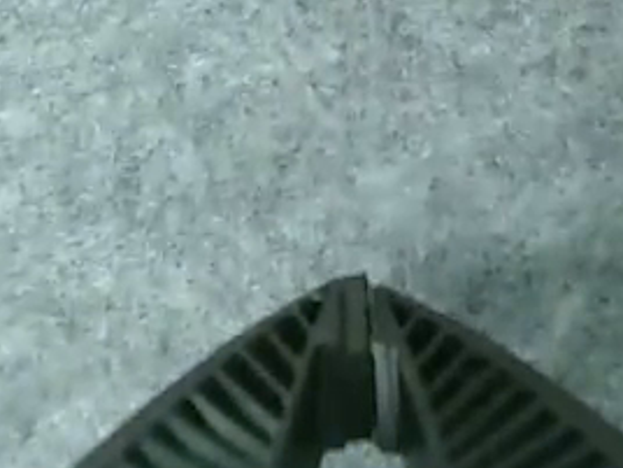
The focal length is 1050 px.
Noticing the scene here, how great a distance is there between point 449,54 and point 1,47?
84mm

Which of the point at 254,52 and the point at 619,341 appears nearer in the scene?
the point at 619,341

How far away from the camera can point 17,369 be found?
0.587 feet

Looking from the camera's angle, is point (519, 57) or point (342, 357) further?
point (519, 57)

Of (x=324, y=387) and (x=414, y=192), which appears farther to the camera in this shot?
(x=414, y=192)

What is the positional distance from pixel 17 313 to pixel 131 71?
4.7 centimetres

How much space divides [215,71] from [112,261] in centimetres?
3.9

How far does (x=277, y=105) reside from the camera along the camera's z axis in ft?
0.615

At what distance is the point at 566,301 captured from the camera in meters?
0.167

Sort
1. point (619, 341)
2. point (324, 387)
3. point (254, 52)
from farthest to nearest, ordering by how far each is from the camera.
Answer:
point (254, 52) > point (619, 341) > point (324, 387)

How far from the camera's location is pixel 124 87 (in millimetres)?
194

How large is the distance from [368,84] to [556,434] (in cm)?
10.0

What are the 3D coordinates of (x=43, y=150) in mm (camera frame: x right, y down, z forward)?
(-47, -15, 192)

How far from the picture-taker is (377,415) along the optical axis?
0.120m

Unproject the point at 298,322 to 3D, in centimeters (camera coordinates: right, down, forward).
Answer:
(-0.1, 1.0, 12.4)

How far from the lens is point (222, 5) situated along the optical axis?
197 millimetres

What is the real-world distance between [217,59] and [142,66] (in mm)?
14

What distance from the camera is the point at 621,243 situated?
6.64 inches

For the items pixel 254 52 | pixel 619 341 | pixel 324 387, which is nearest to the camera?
pixel 324 387

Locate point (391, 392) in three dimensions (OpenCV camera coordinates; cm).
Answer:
(0.9, 1.7, 11.7)

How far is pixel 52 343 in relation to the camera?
180mm

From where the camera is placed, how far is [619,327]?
0.165 meters
